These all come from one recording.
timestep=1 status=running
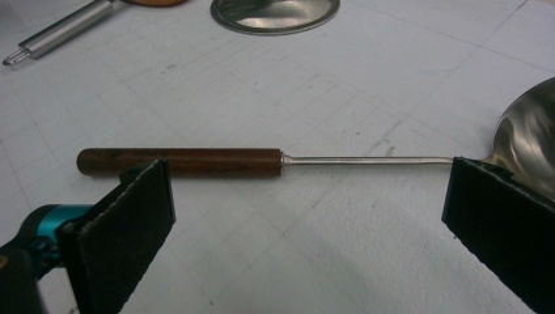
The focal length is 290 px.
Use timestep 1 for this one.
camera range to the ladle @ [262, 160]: 166 mm
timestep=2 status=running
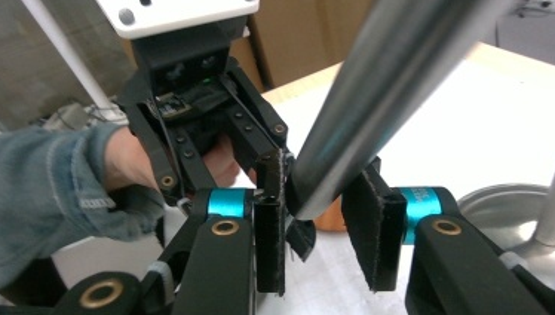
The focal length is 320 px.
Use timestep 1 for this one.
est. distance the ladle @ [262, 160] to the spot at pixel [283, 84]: 91 mm
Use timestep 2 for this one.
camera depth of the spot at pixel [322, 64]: 1924 mm
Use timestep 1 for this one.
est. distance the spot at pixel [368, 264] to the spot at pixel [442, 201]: 59 mm
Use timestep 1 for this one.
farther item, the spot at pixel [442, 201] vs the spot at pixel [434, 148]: the spot at pixel [434, 148]
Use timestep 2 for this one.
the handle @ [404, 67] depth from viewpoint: 55 mm
